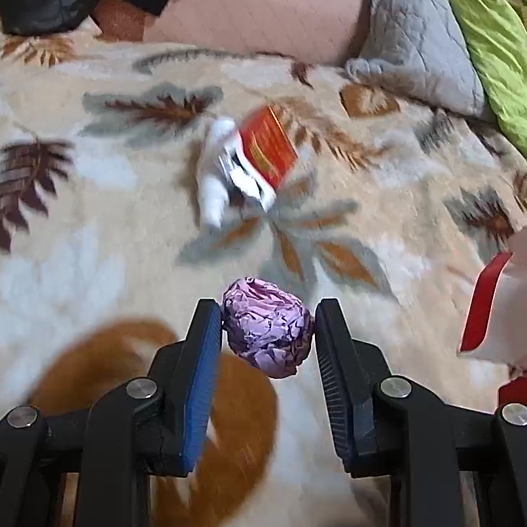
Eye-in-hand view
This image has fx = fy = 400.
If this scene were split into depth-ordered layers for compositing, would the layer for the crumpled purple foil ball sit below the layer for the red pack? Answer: No.
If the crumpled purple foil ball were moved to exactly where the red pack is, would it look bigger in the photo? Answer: No.
